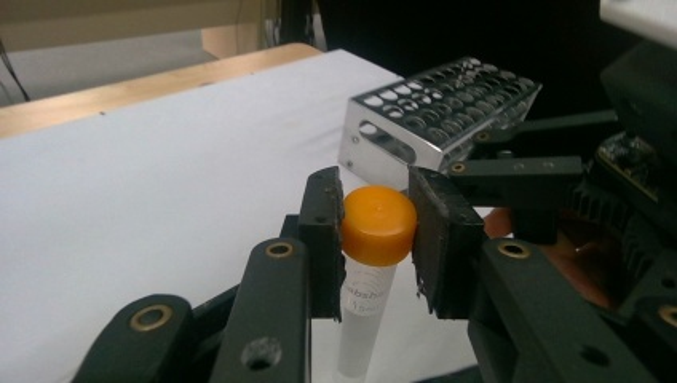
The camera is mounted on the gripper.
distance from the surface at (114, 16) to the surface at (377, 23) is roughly three feet
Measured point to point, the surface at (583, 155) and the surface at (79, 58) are eight feet apart.
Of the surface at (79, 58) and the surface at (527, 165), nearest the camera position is the surface at (527, 165).
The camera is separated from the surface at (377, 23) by four feet.
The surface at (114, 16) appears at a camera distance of four feet.
